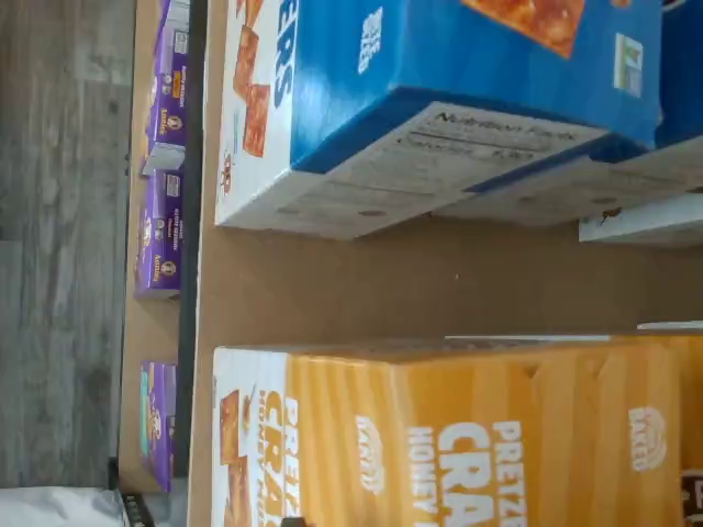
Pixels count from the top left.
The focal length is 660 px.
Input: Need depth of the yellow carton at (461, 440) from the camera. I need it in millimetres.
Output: 128 mm
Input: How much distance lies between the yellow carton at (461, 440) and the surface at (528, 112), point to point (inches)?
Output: 2.9 in
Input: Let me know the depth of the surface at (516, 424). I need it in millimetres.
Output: 132 mm
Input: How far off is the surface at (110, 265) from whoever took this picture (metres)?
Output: 0.995 m
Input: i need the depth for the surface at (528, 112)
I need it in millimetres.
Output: 149 mm
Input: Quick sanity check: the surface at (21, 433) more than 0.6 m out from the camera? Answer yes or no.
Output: Yes
